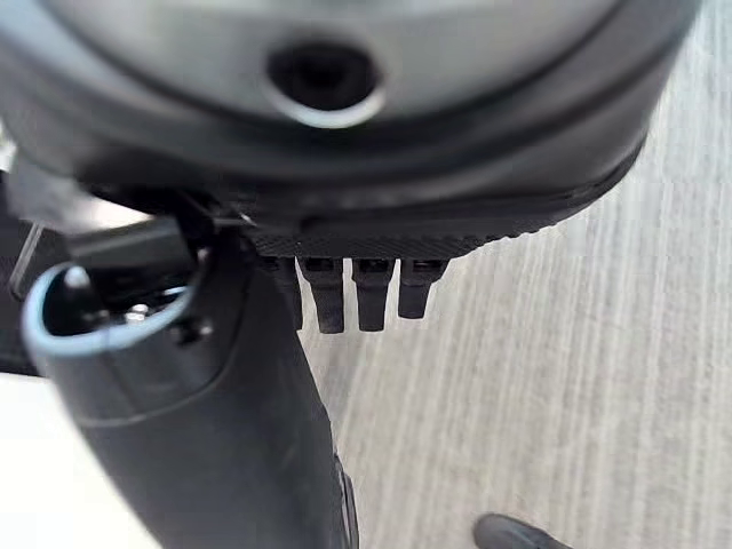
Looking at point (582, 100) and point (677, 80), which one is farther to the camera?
point (677, 80)

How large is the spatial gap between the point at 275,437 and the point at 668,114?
83.3cm

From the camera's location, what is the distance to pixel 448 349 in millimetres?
696

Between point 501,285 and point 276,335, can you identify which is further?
point 501,285

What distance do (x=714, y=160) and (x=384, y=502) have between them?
847 millimetres

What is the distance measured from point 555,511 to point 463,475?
15.1 cm

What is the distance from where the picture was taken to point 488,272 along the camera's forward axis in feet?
2.252

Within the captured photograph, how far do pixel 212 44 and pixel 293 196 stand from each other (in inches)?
0.95

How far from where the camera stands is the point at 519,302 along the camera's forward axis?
65.1 centimetres

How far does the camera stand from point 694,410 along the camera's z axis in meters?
0.510

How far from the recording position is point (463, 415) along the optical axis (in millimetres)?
659

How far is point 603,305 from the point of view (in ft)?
1.931

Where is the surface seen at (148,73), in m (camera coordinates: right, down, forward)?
(-0.028, -0.028, 0.045)

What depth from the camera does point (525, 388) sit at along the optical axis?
2.036 feet

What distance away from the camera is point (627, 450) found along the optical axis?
1.770 ft

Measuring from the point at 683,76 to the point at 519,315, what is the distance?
0.508 m

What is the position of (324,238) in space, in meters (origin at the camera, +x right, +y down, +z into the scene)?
(-0.010, -0.012, 0.084)

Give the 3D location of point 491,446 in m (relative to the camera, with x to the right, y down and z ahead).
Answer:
(0.234, 0.290, 0.629)

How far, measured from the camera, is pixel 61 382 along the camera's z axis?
0.049 metres

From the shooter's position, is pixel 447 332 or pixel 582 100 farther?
pixel 447 332

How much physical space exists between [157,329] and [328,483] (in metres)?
0.056
